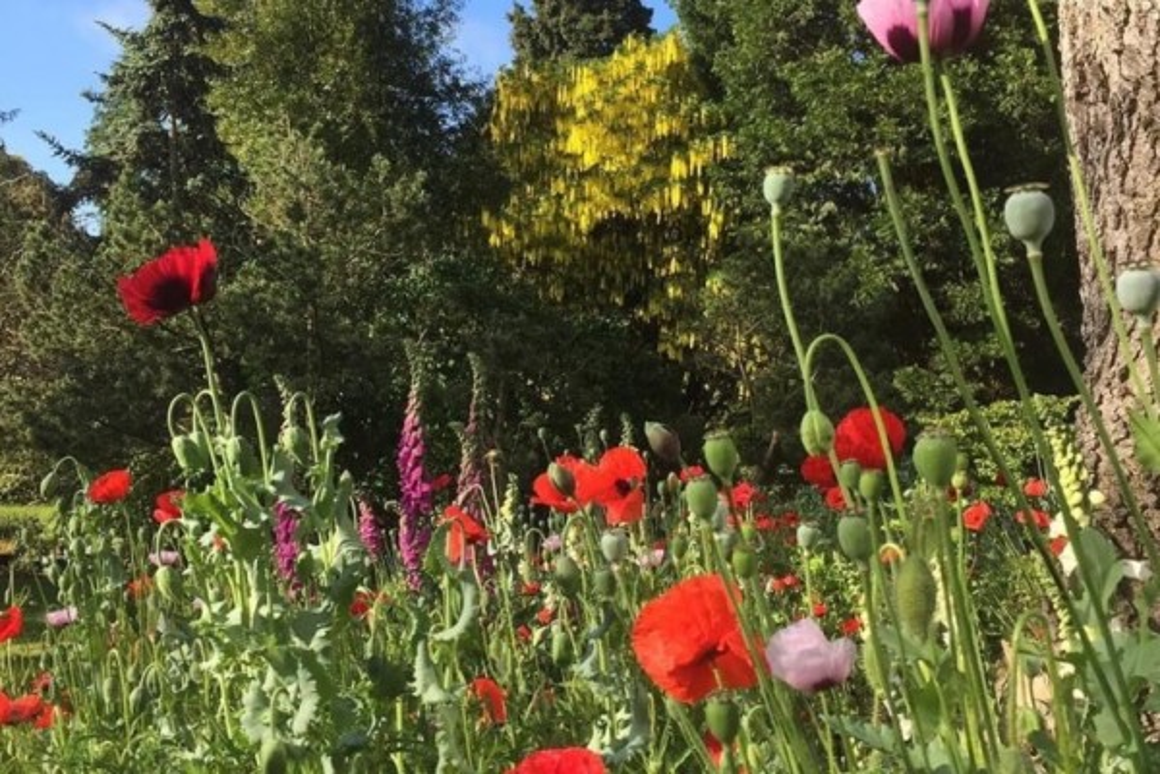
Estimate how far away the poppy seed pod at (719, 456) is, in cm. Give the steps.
Endpoints: (710, 432), (731, 482)
True size: about 4.1 cm
Size in pixels = sqrt((731 - 710)^2 + (482 - 432)^2) = 54 px
Focal length: about 1360 px
Depth = focal length * true size / size in pixels = 1360 * 4.1 / 54 = 103.3 cm
